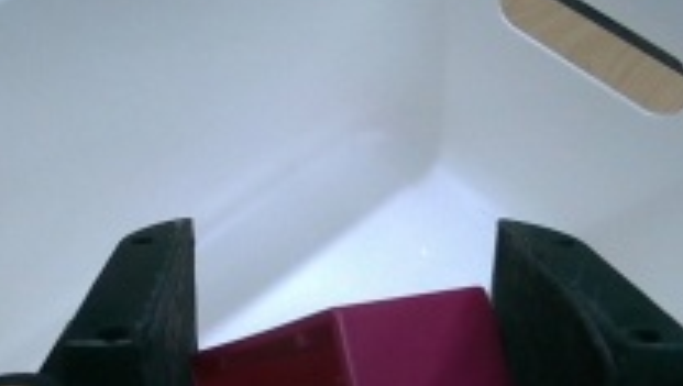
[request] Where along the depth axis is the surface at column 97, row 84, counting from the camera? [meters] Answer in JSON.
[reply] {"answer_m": 0.22}
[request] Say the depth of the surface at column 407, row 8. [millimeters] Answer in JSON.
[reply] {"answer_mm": 315}
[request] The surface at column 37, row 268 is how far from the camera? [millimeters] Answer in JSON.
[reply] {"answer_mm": 240}
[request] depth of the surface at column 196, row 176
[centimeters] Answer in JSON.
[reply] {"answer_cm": 29}
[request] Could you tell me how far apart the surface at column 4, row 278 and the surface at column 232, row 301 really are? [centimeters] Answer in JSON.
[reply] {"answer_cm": 9}
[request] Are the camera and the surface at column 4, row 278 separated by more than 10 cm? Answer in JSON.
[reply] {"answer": true}
